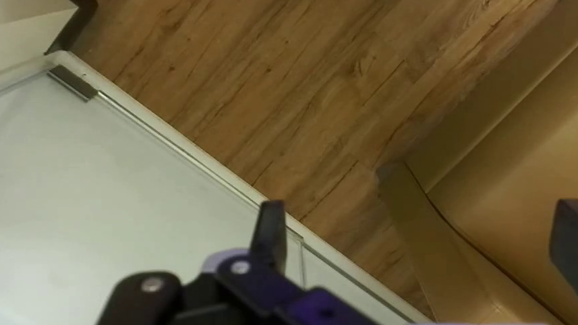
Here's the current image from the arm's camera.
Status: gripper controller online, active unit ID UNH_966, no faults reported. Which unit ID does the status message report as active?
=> The status message reports UNH_966 as the active unit ID.
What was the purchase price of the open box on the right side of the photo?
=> The purchase price of the box cannot be determined from the photo.
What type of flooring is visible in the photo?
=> Wood-look plank flooring.
At what distance from the camera does the surface at (571, 299) appear in metres? Reply in plain English.
=> Depth: 0.97 metres.
What is the depth value of the wood floor at pixel (273, 63) in metres? Reply in plain English.
=> It's 1.26 metres away.
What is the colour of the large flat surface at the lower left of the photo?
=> White or pale grey.
